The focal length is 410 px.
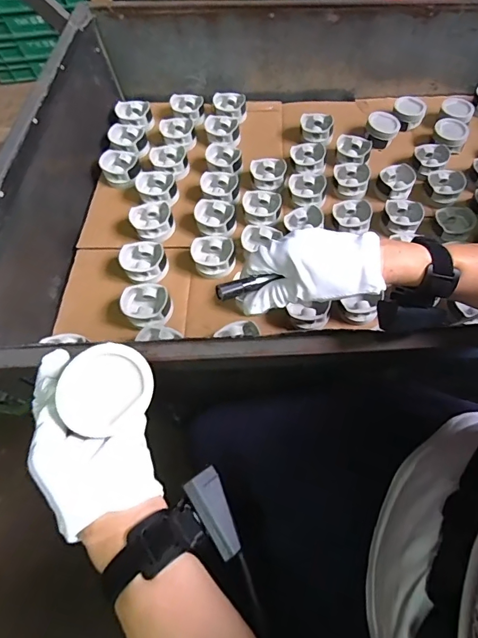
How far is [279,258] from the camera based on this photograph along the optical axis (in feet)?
1.260

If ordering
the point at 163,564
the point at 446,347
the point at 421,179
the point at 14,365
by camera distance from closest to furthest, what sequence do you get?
the point at 163,564
the point at 446,347
the point at 14,365
the point at 421,179

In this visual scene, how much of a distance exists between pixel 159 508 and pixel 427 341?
0.305m

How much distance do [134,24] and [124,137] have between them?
237 mm

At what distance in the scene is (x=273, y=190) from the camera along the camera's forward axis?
32.33 inches

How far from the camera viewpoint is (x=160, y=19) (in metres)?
0.802

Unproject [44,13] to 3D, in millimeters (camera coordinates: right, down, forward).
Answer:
(-390, -624, 796)

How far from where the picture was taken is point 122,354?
40.2cm

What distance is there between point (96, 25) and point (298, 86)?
1.520 feet

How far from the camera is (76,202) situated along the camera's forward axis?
0.842 meters

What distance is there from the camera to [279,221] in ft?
2.567

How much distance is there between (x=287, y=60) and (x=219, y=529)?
36.05 inches

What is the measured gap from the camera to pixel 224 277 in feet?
2.529

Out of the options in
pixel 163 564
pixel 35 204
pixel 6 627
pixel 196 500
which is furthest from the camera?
pixel 6 627

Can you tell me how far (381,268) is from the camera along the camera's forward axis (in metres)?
0.363

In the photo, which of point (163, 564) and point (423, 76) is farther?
point (423, 76)

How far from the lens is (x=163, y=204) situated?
80.4cm

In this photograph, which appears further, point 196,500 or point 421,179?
point 421,179

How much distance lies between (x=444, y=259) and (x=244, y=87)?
80.7 centimetres

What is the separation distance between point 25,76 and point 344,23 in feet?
4.796

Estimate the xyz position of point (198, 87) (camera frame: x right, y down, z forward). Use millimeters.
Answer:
(-98, -581, 960)

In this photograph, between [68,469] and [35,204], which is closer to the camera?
[68,469]

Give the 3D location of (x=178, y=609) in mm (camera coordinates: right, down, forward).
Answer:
(-36, 191, 336)
